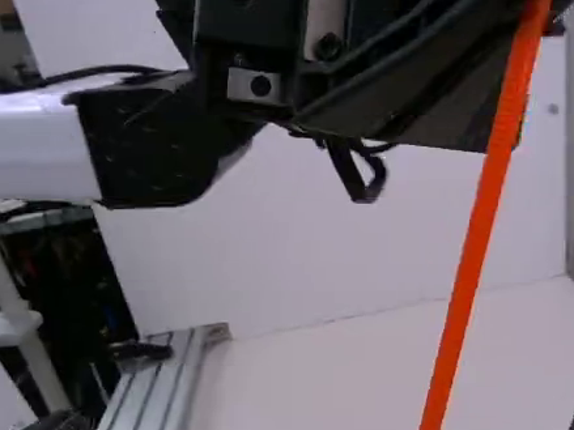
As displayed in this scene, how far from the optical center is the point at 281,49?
0.492 feet

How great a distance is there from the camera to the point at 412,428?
629 millimetres

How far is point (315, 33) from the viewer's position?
13.1cm

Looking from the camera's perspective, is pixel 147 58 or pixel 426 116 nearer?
pixel 426 116

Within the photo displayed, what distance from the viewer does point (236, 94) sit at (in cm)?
15.1

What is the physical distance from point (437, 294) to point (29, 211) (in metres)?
1.41

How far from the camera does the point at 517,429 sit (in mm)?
590

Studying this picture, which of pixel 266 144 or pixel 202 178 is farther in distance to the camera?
pixel 266 144

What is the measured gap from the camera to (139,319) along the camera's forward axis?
0.91 metres

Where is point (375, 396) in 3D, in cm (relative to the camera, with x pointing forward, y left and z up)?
(69.7, -12.5, -25.5)

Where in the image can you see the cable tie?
[467, 267]

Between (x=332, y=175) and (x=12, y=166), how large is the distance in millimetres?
590

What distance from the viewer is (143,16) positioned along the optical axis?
735 millimetres

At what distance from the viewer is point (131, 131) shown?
240 millimetres

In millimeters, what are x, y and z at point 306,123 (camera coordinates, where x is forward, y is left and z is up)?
(135, -5, 24)

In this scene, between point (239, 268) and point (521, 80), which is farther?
point (239, 268)

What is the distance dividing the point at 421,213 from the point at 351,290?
0.590 feet

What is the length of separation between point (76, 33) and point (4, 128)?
548 mm
